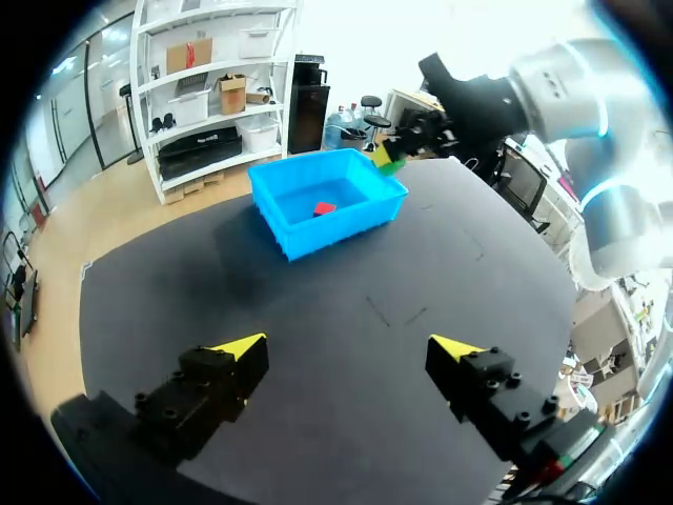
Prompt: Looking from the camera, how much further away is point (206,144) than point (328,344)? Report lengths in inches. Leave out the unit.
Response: 40.6

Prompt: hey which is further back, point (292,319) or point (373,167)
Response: point (373,167)

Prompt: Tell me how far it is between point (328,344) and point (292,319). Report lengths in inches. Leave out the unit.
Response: 2.1

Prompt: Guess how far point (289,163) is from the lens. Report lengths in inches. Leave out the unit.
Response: 14.2

